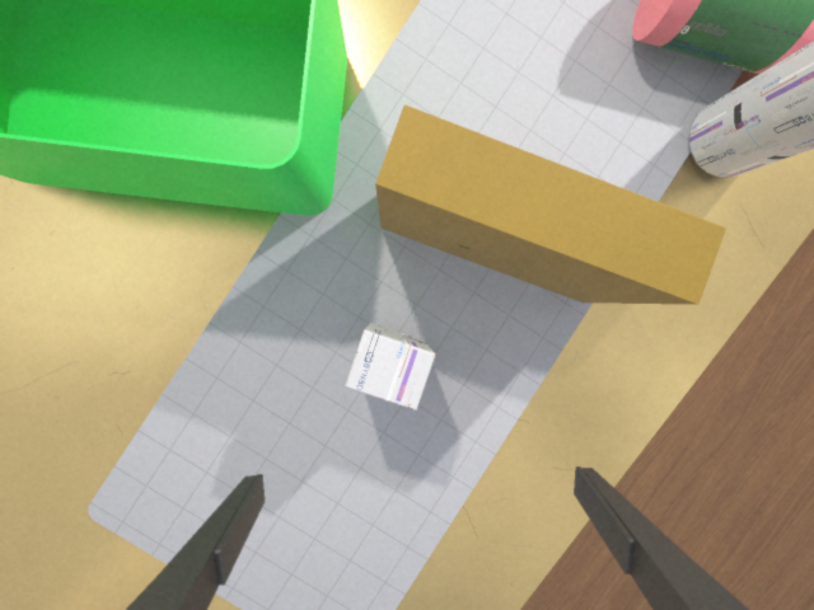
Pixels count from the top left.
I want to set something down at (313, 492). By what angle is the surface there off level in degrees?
Approximately 0 degrees
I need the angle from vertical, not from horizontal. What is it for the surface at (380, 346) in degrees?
Approximately 89 degrees
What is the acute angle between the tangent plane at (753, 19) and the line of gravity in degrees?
Approximately 43 degrees
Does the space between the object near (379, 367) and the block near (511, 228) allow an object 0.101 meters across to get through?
No
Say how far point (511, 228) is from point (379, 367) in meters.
Approximately 0.094 meters
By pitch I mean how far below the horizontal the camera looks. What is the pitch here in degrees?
Approximately 88 degrees
